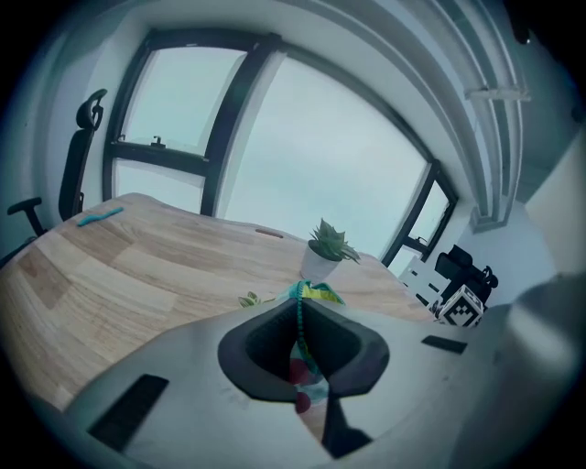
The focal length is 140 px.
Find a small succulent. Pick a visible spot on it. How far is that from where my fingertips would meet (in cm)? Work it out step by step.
Where the fingertips would meet: at (305, 296), depth ≈ 11.0 cm
Small succulent: at (328, 243), depth ≈ 35.0 cm
Forward = object depth - fingertip depth = 35.0 - 11.0 = 24.0 cm
Right of the fingertips ≈ 7.6 cm
Down from the fingertips ≈ -2.7 cm
Total distance = sqrt(forward^2 + right^2 + down^2) = sqrt(24.0^2 + 7.6^2 + (-2.7)^2) = 25.3 cm
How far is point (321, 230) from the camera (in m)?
0.38
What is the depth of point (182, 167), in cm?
62.8
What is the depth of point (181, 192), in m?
0.70
